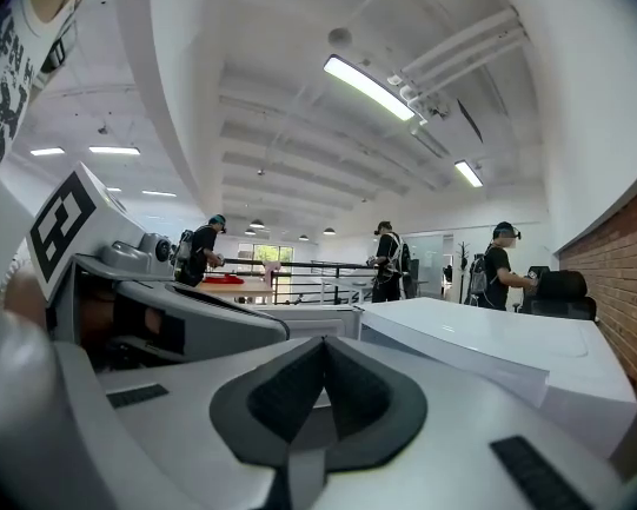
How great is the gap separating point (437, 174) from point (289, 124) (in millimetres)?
3681

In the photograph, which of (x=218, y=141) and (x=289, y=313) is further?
(x=218, y=141)

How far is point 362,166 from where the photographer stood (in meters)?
4.00

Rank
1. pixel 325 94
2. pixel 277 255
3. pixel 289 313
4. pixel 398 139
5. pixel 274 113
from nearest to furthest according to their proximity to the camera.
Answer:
1. pixel 289 313
2. pixel 325 94
3. pixel 274 113
4. pixel 398 139
5. pixel 277 255

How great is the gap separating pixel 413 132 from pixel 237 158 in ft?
12.08

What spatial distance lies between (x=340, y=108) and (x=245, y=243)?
4.49 meters

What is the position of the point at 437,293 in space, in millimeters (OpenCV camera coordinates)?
(3059, 1024, 3995)

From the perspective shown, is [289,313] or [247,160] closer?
[289,313]

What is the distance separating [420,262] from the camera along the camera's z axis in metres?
4.48

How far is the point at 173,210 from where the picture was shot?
4.45 metres

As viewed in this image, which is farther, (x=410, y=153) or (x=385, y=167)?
(x=385, y=167)

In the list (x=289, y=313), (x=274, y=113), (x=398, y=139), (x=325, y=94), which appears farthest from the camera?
(x=398, y=139)

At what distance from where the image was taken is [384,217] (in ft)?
17.01

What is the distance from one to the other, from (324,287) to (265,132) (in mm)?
3232

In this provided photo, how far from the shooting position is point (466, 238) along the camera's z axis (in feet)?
11.26

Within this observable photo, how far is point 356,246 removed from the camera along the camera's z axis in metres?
5.01

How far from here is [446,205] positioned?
3.87 meters

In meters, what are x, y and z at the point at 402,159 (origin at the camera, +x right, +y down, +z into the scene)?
(1.803, -2.069, 3.319)

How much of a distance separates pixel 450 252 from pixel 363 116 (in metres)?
3.73

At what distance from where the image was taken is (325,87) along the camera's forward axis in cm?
181.1

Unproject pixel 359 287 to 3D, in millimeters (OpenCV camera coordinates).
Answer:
(603, 487, 2537)

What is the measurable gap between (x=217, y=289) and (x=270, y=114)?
267.5 centimetres

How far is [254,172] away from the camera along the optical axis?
419.5 cm
